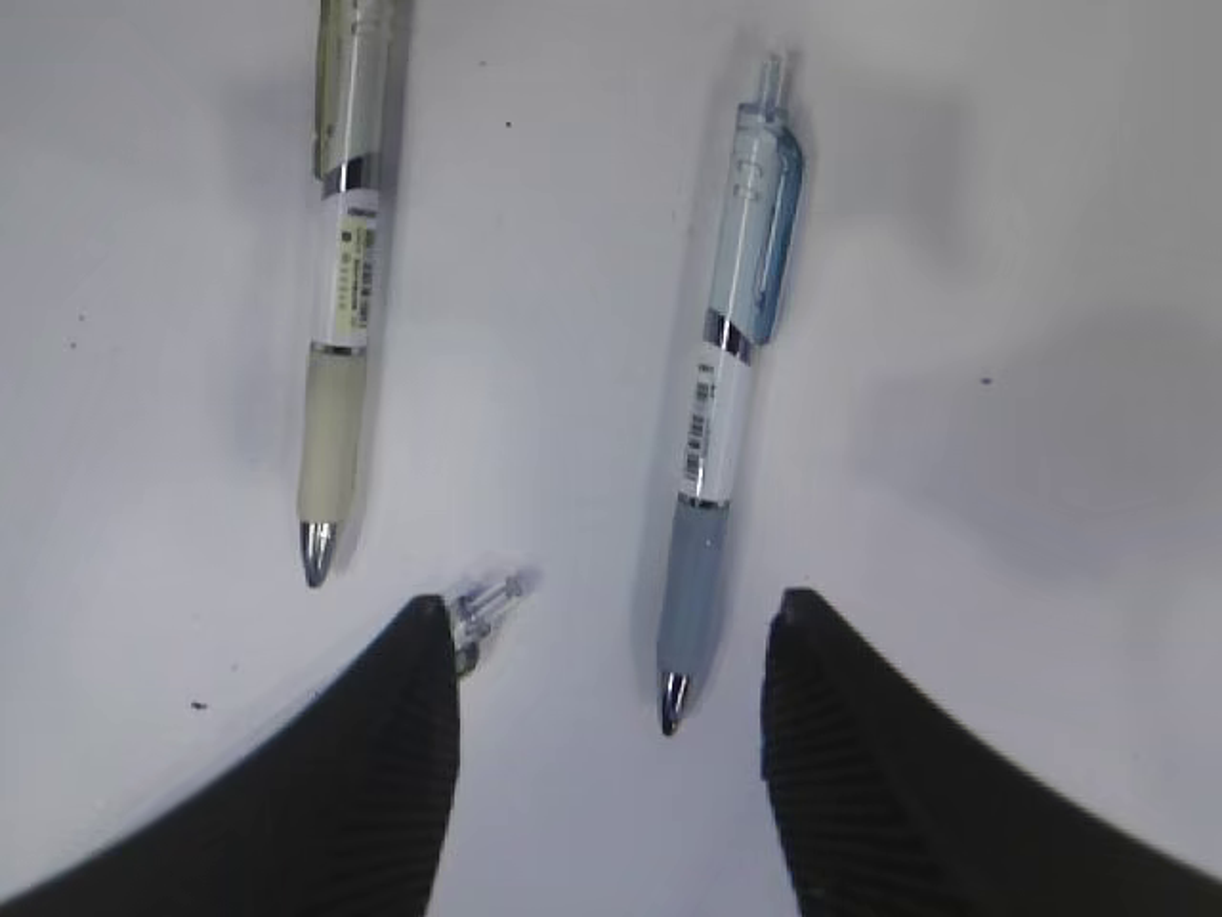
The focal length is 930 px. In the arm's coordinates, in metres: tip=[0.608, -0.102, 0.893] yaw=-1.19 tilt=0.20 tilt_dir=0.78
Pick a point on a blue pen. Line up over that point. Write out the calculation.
Blue pen: pixel (722, 392)
Where the gripper would land: (630, 436)
Error right in the image ≈ 0.020 m
Error up in the image ≈ 0.012 m
Image right, in the arm's axes = (cos(yaw), sin(yaw)) = (cos(-1.19), sin(-1.19)) = (0.372, -0.928)
Image up, in the arm's axes = (-sin(yaw), cos(yaw)) = (0.928, 0.372)
Move = error right * image right + error up * image up = 0.020 * (0.372, -0.928) + 0.012 * (0.928, 0.372) = (0.019, -0.014) m
New position = tip + move = (0.608, -0.102) + (0.019, -0.014) = (0.627, -0.116) m
Length of the move = sqrt(0.019^2 + (-0.014)^2) = 0.024 m
Lined up before moving (within 0.02 m)? 0.024 >= 0.02, so no
